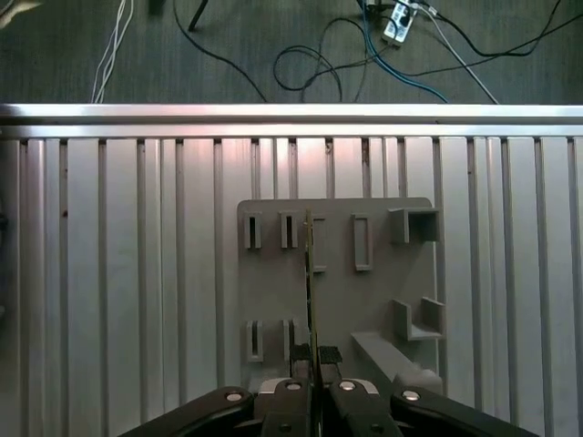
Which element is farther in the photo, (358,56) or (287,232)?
(358,56)

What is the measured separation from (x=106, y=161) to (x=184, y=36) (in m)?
1.020

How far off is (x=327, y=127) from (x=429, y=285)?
0.201m

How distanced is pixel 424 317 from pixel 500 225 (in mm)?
137

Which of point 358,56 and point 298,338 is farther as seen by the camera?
point 358,56

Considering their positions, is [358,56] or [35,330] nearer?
[35,330]

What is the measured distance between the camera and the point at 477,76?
127.2 cm

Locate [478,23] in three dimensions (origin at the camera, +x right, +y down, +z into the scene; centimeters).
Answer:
(67.6, -71.9, 127.8)

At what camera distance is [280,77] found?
122.3 centimetres

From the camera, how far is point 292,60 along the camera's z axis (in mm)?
1227

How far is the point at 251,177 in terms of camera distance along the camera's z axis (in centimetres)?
38.4

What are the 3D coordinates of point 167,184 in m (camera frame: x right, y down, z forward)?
(-0.128, -0.041, 0.376)

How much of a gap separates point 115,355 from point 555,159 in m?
0.522

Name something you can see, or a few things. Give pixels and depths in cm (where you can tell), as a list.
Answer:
- grey fixture plate [364, 301]: 37.7 cm
- ram [310, 274]

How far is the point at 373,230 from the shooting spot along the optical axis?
0.380 m

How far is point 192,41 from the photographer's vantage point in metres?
1.210

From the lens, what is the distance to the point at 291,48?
4.026ft

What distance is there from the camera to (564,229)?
40.0cm
